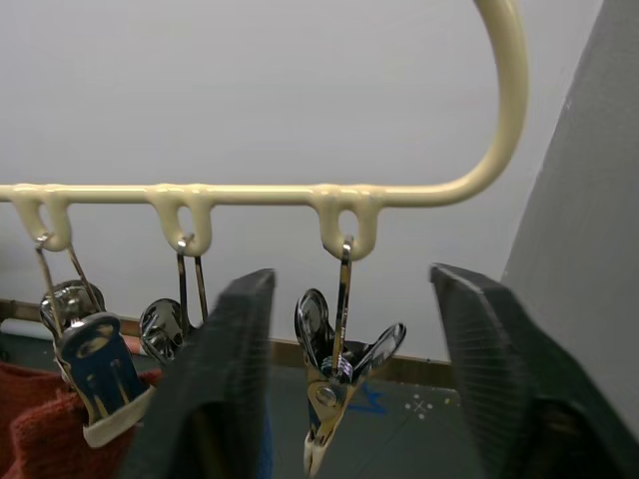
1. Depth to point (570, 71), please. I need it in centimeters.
roughly 65.4 cm
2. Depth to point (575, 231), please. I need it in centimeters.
roughly 64.4 cm
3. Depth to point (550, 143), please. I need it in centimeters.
roughly 71.8 cm
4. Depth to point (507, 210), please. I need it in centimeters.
roughly 80.0 cm
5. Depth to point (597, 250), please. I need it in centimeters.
roughly 59.8 cm
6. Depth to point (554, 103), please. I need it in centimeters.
roughly 68.3 cm
